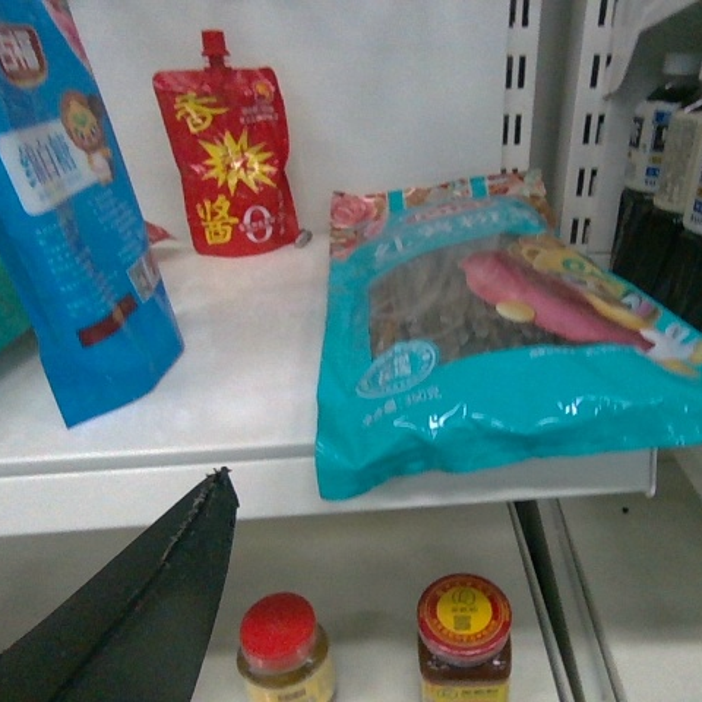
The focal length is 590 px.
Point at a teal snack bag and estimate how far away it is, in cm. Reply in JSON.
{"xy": [524, 338], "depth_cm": 28.4}
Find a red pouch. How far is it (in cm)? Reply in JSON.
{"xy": [224, 148], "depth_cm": 48.7}
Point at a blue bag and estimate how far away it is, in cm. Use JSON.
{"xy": [65, 204], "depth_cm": 27.7}
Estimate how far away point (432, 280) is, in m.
0.363
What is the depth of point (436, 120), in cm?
54.2
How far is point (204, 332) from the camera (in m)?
0.394
